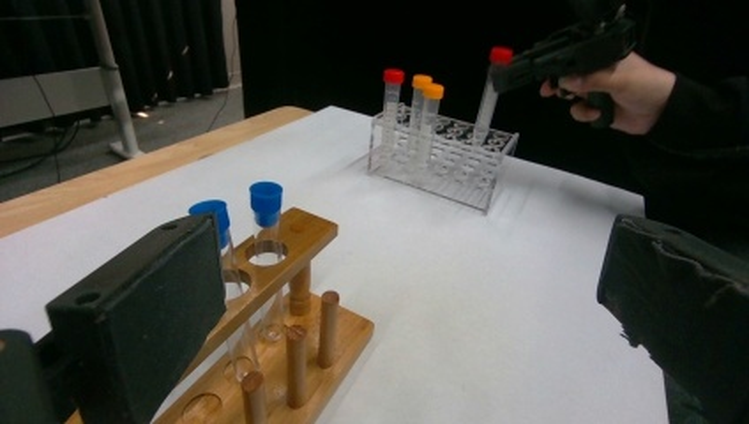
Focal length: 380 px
Estimate the blue cap @ (265, 189)'s real width, not how big it looks in the image. (Unit: inches) Digits only.
0.5
Along its longest axis, how long is the blue cap @ (265, 189)? (Unit: inches) Digits only.
0.9
How far away does the blue cap @ (265, 189) sit from the point where this was shot? (Unit: inches) Digits only.
7.6
